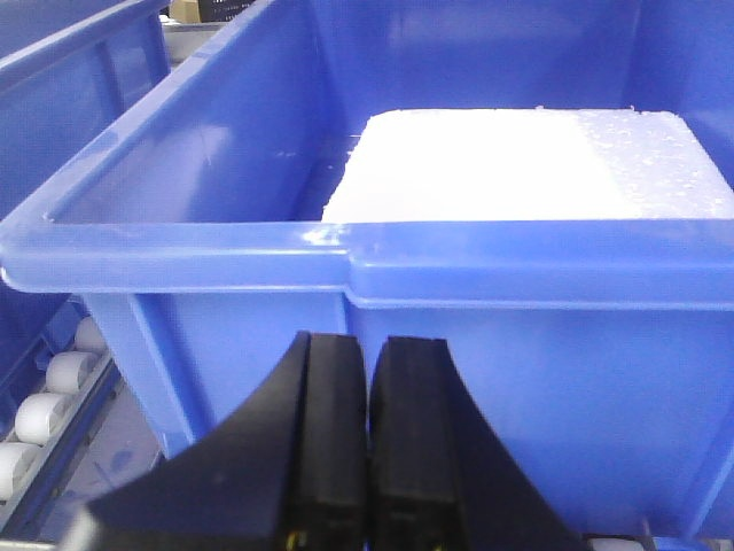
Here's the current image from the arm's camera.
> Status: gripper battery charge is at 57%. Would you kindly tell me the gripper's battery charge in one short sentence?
The gripper's battery charge is 57%.
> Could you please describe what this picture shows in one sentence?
A dark two-fingered gripper is in front of a blue plastic bin holding a white, foam-like slab, with another blue bin and some white rollers to the left.
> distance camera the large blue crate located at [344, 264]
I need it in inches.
around 6.1 in
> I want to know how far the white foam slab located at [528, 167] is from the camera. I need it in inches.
around 15.1 in
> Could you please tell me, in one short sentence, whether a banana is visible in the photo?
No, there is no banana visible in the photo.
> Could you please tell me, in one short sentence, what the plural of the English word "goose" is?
The plural of "goose" is "geese".
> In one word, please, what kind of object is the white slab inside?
Bin
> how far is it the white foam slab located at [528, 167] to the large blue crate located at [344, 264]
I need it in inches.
around 10.4 in
